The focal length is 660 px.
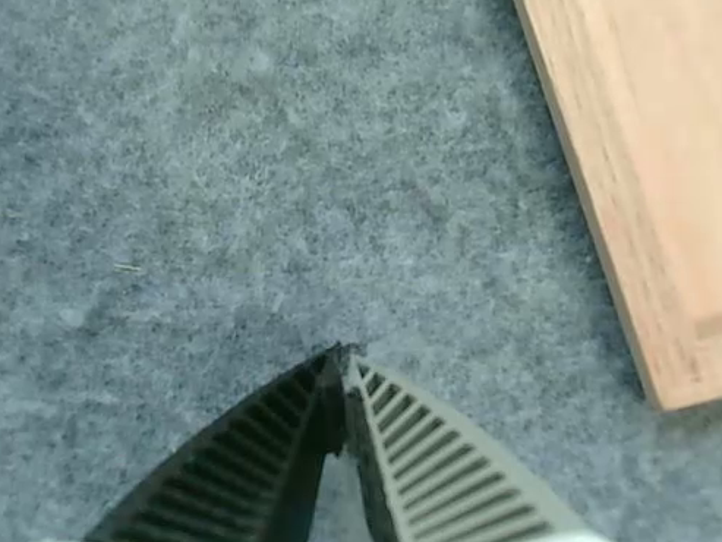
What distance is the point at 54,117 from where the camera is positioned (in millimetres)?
155

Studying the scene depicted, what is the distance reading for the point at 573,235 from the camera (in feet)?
0.436

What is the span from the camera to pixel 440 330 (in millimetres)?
136

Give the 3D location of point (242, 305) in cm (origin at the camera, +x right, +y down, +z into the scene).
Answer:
(-2.6, 0.7, 14.3)

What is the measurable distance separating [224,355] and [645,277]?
0.086m

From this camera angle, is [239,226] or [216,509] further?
[239,226]

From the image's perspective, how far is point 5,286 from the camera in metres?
0.153

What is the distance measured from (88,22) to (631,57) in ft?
0.399

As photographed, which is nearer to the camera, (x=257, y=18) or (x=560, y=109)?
(x=560, y=109)

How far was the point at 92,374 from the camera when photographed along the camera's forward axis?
147 mm

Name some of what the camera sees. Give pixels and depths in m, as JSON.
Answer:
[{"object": "wooden tray", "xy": [684, 119], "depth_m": 0.129}]

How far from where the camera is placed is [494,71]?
139 mm

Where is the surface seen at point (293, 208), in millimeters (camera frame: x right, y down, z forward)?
(-15, -13, 143)

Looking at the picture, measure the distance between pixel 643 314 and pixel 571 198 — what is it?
27 mm

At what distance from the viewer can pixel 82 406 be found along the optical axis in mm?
147

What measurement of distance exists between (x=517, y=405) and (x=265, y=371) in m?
0.052

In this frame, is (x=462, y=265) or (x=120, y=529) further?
(x=462, y=265)

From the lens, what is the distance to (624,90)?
0.132m
